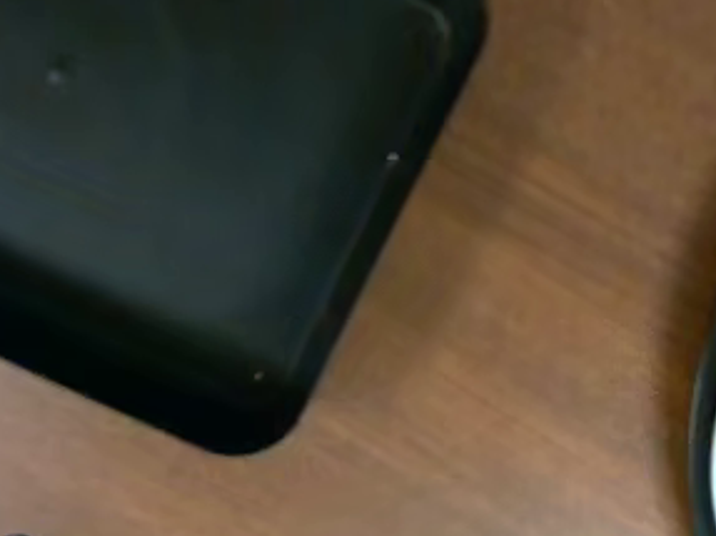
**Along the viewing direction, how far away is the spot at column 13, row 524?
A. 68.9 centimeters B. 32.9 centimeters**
B

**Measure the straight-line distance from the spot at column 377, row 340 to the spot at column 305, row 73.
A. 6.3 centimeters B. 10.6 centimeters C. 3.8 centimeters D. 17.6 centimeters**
B

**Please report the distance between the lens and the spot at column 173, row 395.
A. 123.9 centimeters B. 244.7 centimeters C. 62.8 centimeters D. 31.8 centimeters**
D

